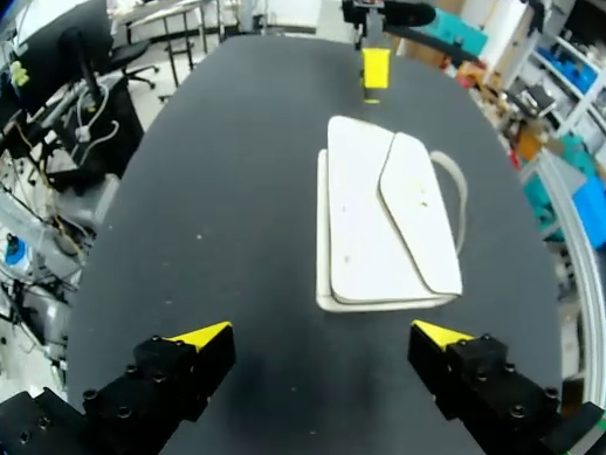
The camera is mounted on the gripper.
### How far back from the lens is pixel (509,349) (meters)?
Looks like 0.203 meters.

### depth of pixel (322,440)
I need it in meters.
Maybe 0.158 meters.

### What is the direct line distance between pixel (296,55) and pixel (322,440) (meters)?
I get 0.661 meters.

